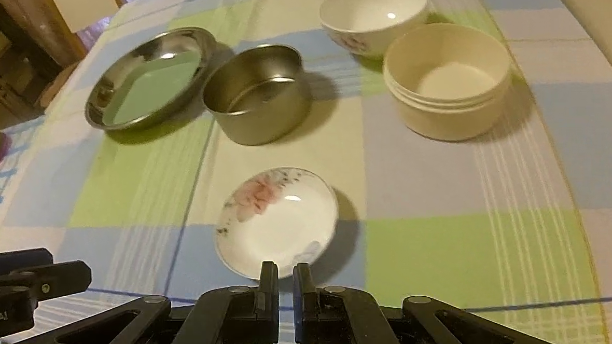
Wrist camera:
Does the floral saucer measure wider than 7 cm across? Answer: yep
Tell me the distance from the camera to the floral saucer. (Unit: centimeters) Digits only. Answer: 32.9
